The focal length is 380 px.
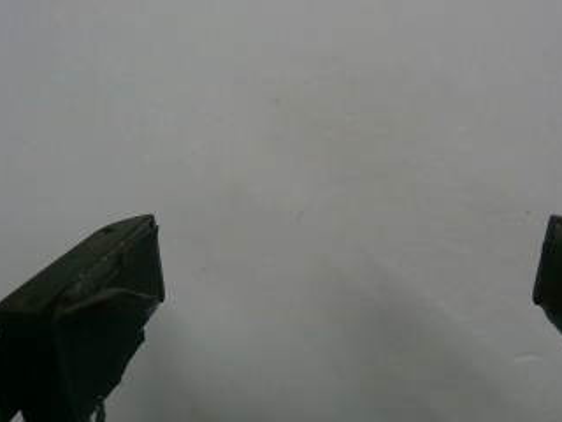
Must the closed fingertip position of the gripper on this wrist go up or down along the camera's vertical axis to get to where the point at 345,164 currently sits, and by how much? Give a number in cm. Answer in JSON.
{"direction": "up", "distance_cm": 2.6}

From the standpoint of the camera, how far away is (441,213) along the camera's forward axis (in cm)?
14.8

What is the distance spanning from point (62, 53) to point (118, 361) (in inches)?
7.15

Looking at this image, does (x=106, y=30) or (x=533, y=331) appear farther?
(x=106, y=30)

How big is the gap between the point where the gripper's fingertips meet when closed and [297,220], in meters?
0.043

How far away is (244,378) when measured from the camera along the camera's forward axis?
0.132m

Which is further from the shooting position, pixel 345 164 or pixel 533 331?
pixel 345 164

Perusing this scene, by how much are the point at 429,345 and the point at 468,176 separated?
70mm

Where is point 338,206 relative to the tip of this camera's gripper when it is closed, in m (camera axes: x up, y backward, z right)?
(0.008, -0.042, 0.006)

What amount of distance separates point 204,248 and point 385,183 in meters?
0.077

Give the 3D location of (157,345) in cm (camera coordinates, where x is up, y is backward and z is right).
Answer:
(-4.8, -14.0, -4.4)

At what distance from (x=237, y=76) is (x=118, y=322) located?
139 mm

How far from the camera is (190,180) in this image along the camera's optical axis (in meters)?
0.164

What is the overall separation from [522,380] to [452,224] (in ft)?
0.193

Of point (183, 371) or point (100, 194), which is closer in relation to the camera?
point (183, 371)

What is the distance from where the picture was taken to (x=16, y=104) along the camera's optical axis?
18.7 cm

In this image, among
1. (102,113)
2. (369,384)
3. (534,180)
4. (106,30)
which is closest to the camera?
(369,384)

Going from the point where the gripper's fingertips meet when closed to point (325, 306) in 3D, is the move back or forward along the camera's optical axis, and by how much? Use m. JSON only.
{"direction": "forward", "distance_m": 0.027}

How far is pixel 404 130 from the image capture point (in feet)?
0.537

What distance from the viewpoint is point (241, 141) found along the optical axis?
16.9cm

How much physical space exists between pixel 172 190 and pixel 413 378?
11.7 cm

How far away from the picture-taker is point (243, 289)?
5.68 inches

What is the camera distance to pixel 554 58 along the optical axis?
0.172 meters

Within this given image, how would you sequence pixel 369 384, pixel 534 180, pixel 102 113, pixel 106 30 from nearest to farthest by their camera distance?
pixel 369 384
pixel 534 180
pixel 102 113
pixel 106 30

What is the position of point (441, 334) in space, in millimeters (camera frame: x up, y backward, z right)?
(-44, -131, 57)

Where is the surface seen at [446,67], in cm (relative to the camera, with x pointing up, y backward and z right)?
(6.8, -17.5, 7.9)

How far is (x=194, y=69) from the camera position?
7.36 inches
